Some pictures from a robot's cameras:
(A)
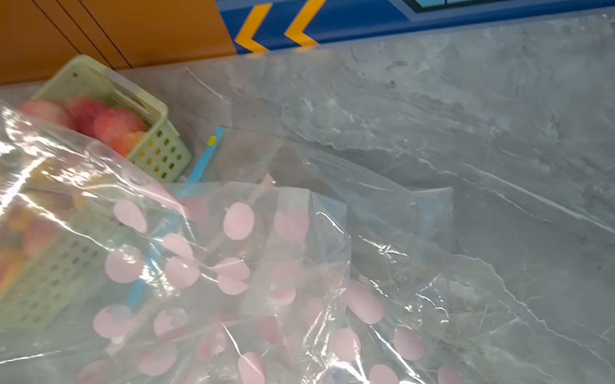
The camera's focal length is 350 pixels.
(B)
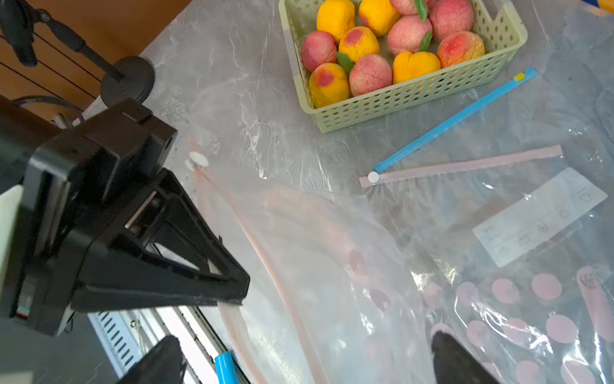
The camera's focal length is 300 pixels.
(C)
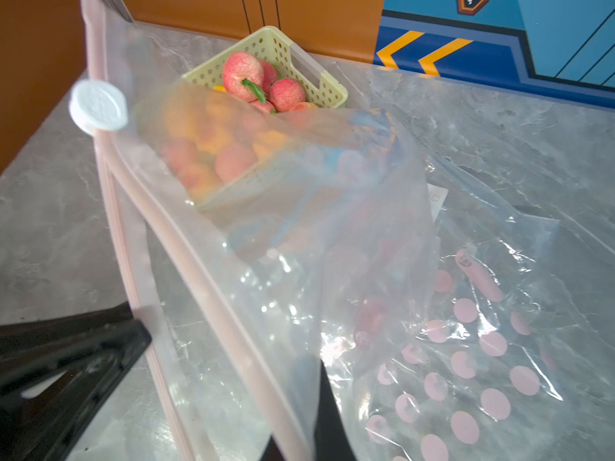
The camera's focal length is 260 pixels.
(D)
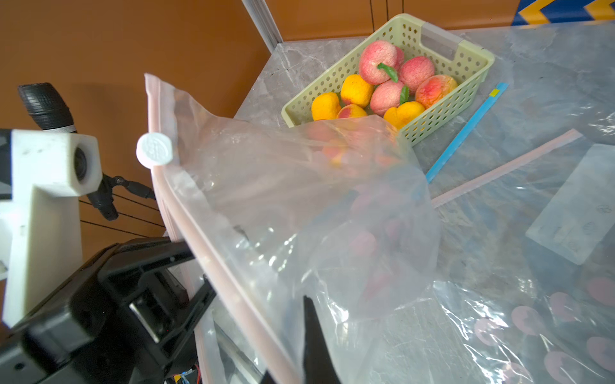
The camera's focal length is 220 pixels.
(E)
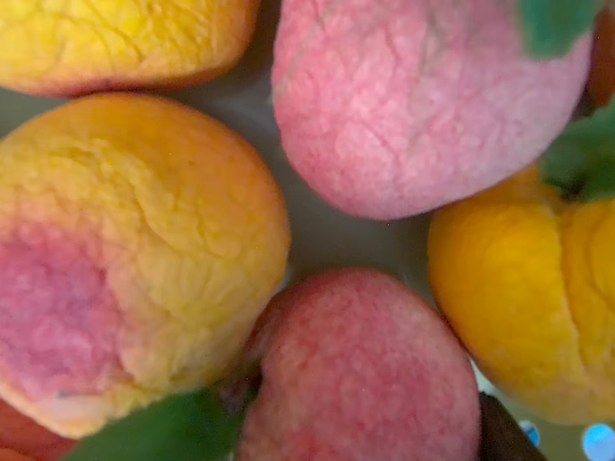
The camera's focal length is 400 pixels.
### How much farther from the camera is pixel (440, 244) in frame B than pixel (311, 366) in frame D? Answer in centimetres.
34.5 centimetres

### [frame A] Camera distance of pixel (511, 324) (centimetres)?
approximately 30.9 centimetres

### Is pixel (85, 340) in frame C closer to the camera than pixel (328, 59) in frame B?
yes

